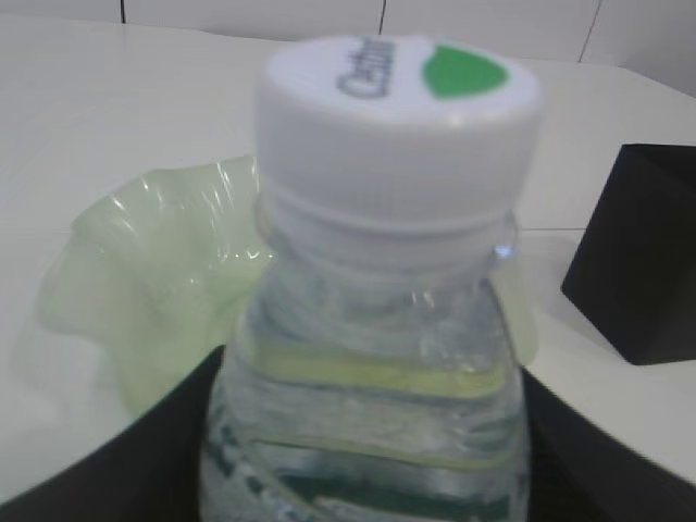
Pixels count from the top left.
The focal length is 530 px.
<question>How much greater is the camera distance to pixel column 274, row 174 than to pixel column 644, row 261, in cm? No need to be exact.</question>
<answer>6 cm</answer>
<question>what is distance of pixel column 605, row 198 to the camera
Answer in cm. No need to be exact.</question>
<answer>31 cm</answer>
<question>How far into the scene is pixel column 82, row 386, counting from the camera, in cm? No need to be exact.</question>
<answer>24 cm</answer>
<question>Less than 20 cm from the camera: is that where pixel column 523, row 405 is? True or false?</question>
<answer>true</answer>
